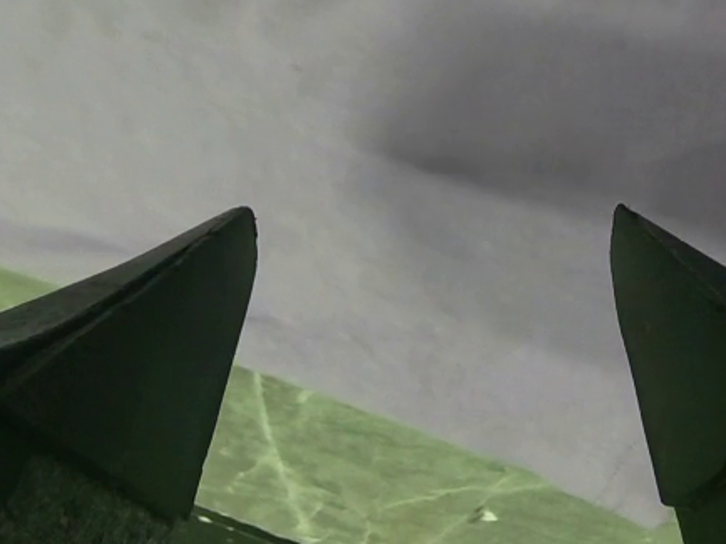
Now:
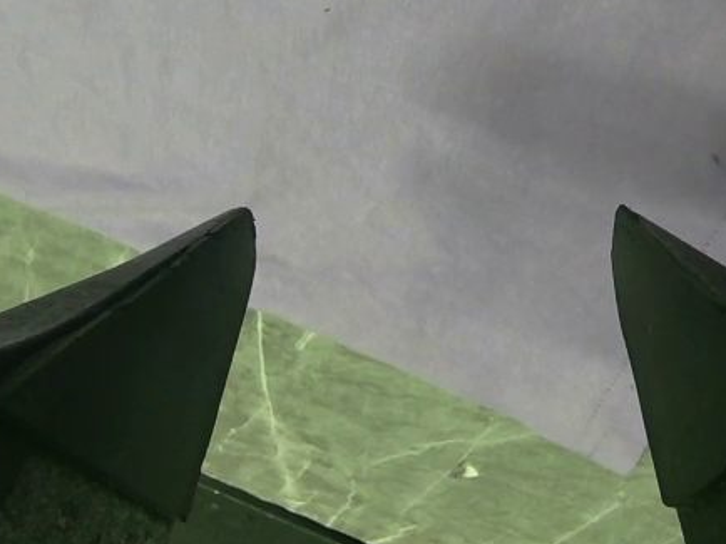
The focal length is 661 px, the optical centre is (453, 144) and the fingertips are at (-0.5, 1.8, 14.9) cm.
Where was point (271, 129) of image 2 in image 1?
[248, 189]
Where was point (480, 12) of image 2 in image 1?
[472, 66]
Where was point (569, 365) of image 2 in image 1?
[587, 422]
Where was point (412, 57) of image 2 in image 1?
[397, 115]
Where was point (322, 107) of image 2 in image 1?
[300, 167]
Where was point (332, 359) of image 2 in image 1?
[336, 411]
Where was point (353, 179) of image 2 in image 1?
[342, 240]
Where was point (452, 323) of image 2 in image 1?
[459, 383]
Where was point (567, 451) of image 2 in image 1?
[589, 504]
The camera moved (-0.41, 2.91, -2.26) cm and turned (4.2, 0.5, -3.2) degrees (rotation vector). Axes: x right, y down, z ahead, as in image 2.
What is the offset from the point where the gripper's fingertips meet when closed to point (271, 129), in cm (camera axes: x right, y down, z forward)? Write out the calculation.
Same point in image 1: (248, 189)
Lens distortion: small
Without the rotation = (248, 189) rotated by (-4.2, -0.5, 3.2) degrees = (237, 226)
Disparity in y = 226 - 129 = 97 px
Pixels from centre = 226 - 144 = 82 px
Depth = (focal length * move down - pixels from centre * move ahead) / disparity = (661 * 2.91 - 82 * (-2.26)) / 97 = (1923.51 - (-185.32)) / 97 = 2108.83 / 97 = 21.7 cm
Right of the camera = (x - centre x) * depth / focal length = (271 - 453) * 21.7 / 661 = -6.0 cm
Down from the camera = (y - centre y) * depth / focal length = (129 - 144) * 21.7 / 661 = -0.5 cm
Offset = (right, down, depth) - fingertips = (-6.0, -0.5, 21.7) - (-0.5, 1.8, 14.9) = (-5.5, -2.3, 6.8) cm
Would the fingertips close on that exact spot? no
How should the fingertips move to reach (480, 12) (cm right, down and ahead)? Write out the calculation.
Same point in image 1: (472, 66)
Lens distortion: small
Without the rotation = (472, 66) rotated by (-4.2, -0.5, 3.2) degrees = (469, 116)
Disparity in y = 116 - 12 = 104 px
Pixels from centre = 116 - 144 = -28 px
Depth = (focal length * move down - pixels from centre * move ahead) / disparity = (661 * 2.91 - (-28) * (-2.26)) / 104 = (1923.51 - 63.28) / 104 = 1860.23 / 104 = 17.9 cm
Right of the camera = (x - centre x) * depth / focal length = (480 - 453) * 17.9 / 661 = 0.7 cm
Down from the camera = (y - centre y) * depth / focal length = (12 - 144) * 17.9 / 661 = -3.6 cm
Offset = (right, down, depth) - fingertips = (0.7, -3.6, 17.9) - (-0.5, 1.8, 14.9) = (1.2, -5.4, 3.0) cm
Would the fingertips close on that exact spot? no
